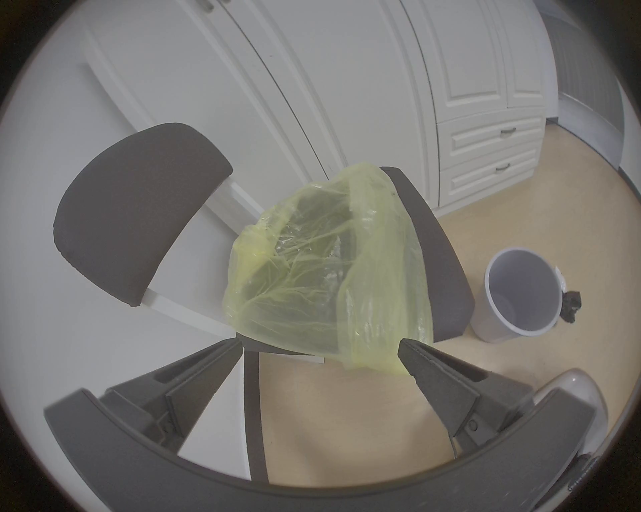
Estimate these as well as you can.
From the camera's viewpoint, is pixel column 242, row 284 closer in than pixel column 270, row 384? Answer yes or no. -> Yes.
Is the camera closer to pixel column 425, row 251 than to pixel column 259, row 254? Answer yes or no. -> Yes.
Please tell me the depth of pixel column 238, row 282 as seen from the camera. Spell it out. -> Twenty-two centimetres.
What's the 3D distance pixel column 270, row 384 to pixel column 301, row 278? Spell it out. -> Sixty-six centimetres.
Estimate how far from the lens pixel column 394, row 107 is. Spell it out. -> Thirty-seven centimetres.
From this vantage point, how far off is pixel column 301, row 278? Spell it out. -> Twenty-four centimetres.
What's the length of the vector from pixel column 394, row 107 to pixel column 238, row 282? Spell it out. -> Fifty-seven centimetres.
